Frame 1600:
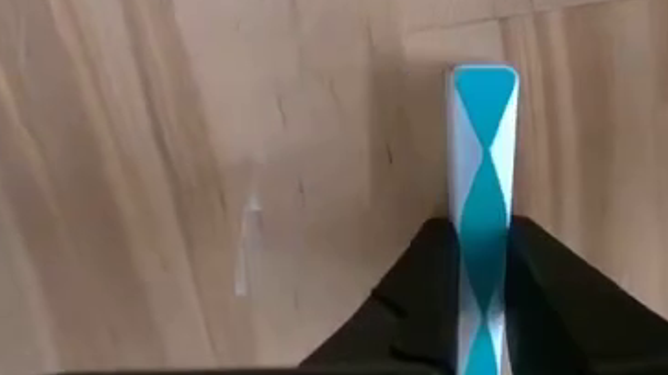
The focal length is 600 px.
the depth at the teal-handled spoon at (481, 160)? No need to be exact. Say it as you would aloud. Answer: Nine centimetres.
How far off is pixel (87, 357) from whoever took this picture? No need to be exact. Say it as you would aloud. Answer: Twelve centimetres.
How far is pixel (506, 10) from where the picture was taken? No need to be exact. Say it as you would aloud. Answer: Nine centimetres.
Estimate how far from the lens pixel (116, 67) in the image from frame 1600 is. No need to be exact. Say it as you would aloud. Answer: Ten centimetres.
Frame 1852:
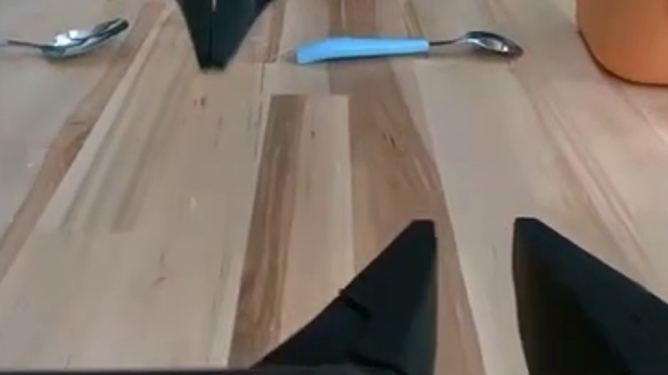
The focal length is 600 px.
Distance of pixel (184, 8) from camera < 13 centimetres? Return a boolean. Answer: False
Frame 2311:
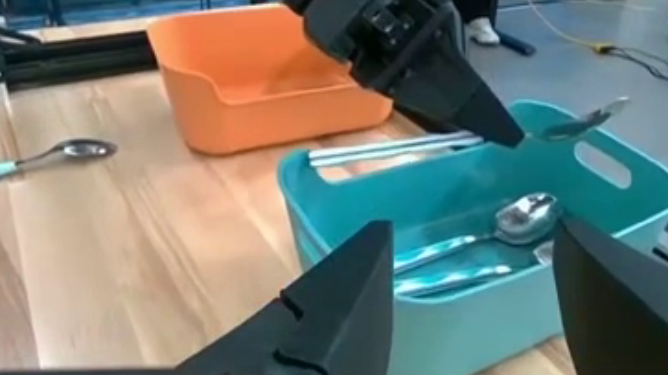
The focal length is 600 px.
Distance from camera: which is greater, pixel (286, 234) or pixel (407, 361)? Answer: Pixel (286, 234).
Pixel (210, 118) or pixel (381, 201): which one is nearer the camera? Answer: Pixel (381, 201).
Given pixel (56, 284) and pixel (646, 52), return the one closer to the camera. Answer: Pixel (56, 284).
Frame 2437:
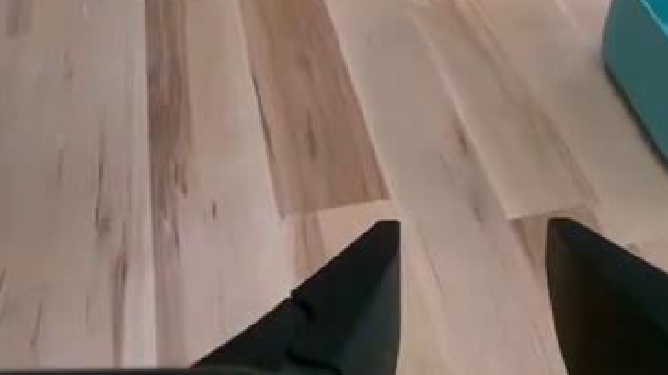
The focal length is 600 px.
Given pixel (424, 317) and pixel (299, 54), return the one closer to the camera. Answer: Pixel (424, 317).
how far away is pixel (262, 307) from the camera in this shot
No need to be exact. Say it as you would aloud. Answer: Twenty-one centimetres.
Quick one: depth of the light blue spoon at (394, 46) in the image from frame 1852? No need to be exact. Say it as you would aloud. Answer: Thirty-nine centimetres.
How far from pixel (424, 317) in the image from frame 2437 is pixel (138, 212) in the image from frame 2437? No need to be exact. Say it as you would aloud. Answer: Eleven centimetres.
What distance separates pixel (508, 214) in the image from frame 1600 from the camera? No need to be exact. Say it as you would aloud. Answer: Ten centimetres.
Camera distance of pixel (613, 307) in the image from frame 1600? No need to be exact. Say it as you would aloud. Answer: Seven centimetres.
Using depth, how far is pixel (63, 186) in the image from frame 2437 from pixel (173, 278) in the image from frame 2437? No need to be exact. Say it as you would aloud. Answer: Six centimetres.
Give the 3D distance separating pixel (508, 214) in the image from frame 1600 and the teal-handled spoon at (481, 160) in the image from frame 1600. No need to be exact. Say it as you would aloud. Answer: One centimetre.
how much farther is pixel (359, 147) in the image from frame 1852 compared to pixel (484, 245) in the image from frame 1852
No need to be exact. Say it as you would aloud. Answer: Six centimetres.
